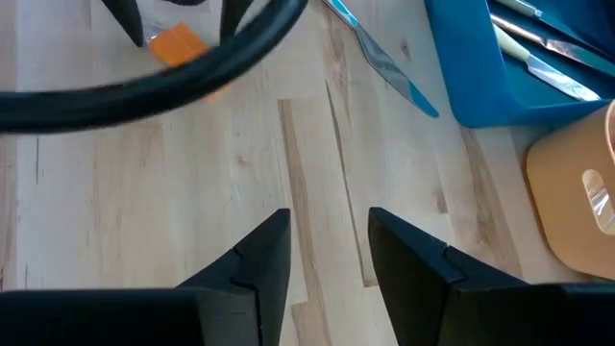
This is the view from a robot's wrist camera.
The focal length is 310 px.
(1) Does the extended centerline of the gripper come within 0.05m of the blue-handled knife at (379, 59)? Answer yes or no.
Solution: no
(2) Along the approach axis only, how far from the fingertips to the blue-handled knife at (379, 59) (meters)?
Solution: 0.203m
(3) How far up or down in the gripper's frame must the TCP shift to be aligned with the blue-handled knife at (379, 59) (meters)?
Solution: up by 0.051m
